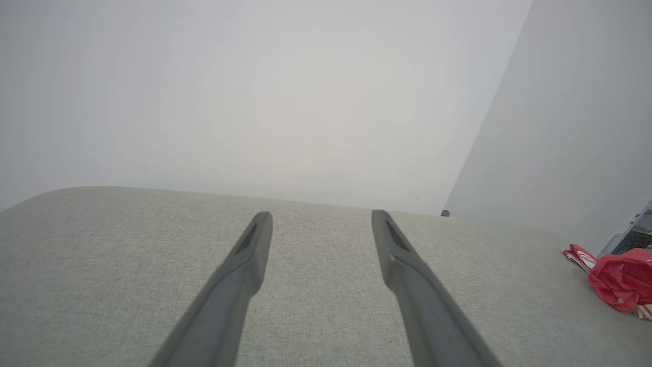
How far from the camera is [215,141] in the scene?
590 millimetres

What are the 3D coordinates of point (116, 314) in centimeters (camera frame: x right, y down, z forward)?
(-18.0, 11.9, 20.9)

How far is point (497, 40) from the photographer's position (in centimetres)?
58.2

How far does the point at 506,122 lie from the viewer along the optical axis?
2.299 feet

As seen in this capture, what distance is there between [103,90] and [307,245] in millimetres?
552

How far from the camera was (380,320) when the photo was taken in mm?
246

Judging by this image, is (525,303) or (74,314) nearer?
(74,314)

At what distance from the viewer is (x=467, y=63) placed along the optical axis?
1.954 ft

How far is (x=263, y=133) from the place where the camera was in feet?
1.964

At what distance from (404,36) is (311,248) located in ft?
1.647

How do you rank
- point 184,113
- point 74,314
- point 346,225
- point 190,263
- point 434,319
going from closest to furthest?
point 434,319 → point 74,314 → point 190,263 → point 346,225 → point 184,113

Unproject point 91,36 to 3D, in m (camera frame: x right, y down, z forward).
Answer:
(-0.454, -0.275, 0.463)

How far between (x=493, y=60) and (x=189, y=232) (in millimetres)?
747

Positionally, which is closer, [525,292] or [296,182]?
[525,292]

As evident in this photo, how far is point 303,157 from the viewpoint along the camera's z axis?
64.0 cm

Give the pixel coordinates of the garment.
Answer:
(618, 278)

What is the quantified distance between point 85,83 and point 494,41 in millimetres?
919

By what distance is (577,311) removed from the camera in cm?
31.3
